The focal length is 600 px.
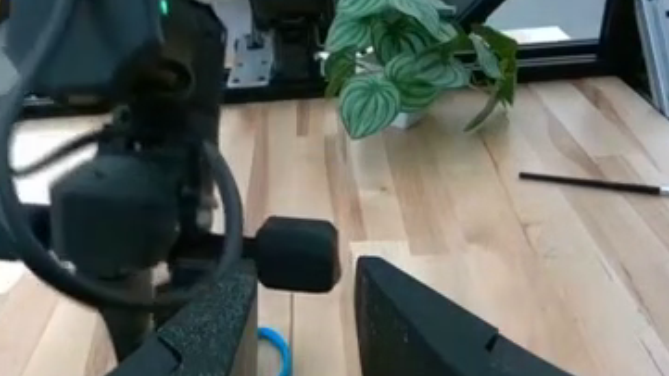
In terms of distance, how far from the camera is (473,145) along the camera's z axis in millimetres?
604

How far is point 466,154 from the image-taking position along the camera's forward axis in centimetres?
59.1

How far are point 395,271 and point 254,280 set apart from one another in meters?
0.023

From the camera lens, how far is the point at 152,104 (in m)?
0.270

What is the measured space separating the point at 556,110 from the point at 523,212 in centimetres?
19.7

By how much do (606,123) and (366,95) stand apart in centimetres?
25.0

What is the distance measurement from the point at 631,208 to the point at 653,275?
84mm

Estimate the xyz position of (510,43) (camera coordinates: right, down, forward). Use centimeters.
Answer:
(17.6, -14.7, 63.6)

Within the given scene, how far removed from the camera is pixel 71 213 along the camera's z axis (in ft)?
0.710

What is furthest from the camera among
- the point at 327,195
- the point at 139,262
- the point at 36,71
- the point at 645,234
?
the point at 327,195

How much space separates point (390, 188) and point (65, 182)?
35.8 centimetres

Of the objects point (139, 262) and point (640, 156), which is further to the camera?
point (640, 156)

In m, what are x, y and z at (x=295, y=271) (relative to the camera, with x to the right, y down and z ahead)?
(-0.019, 0.038, 0.275)

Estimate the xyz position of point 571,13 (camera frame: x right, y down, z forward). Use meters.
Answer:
(1.201, -0.897, 3.251)

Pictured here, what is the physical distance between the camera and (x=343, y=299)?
1.398 feet

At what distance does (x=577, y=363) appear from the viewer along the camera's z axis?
374 millimetres

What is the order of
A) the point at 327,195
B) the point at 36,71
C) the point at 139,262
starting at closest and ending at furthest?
1. the point at 36,71
2. the point at 139,262
3. the point at 327,195

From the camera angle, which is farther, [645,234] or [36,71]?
[645,234]

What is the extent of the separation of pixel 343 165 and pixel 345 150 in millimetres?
29

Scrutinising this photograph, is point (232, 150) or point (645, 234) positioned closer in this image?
point (645, 234)

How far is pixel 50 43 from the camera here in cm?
20.1

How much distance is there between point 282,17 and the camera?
0.667 meters

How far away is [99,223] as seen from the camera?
21.7cm
